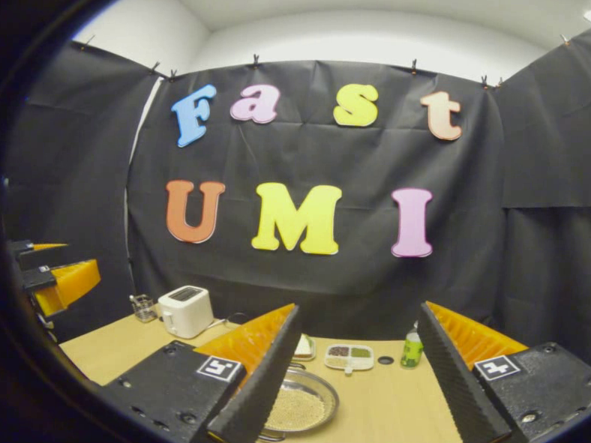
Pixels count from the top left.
Need to know how much deeper point x=397, y=32 is than point x=343, y=372. Report lengths in cm.
30.2 cm
What depth does the camera see point x=409, y=90 at? Report lengths in cm.
86.9 cm
What is the depth value of point x=343, y=396? Report lengths in cm.
48.0 cm
Tell me the distance from the viewpoint to point x=498, y=73. Report lengths in cm.
73.4 cm
I'd like the distance from the camera to point x=185, y=133. Report lengths in cm.
100.4 cm
